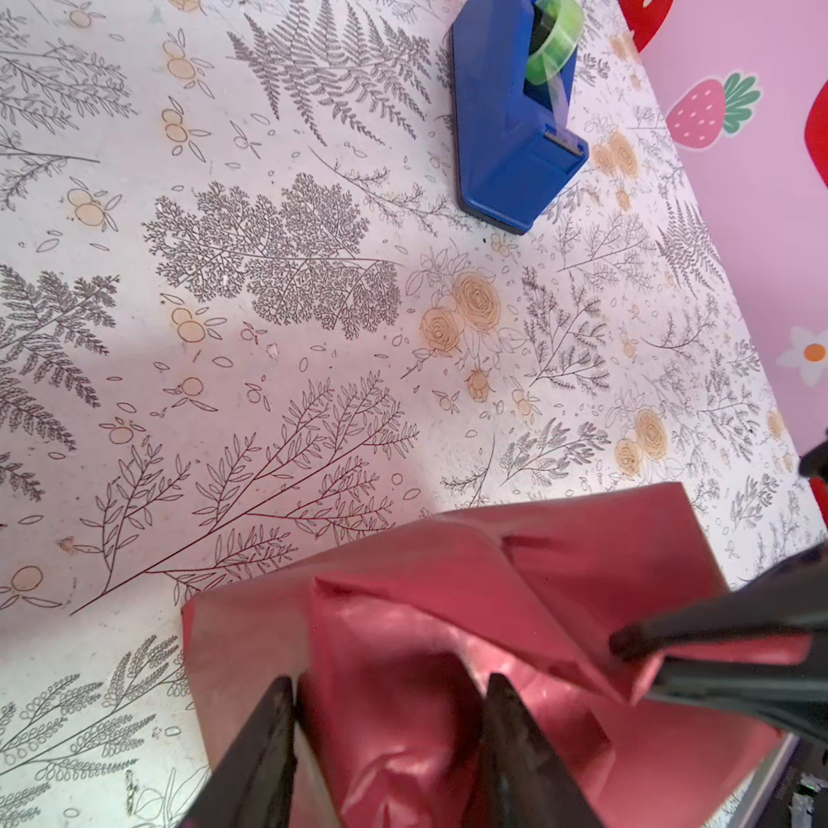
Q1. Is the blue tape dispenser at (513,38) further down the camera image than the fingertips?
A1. no

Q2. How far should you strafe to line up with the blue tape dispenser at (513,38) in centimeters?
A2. 8 to the right

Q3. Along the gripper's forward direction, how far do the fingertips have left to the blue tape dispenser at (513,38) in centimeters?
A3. 29

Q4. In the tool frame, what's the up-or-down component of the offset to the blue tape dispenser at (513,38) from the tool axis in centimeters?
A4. 16 up

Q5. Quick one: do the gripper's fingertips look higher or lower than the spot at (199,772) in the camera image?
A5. higher

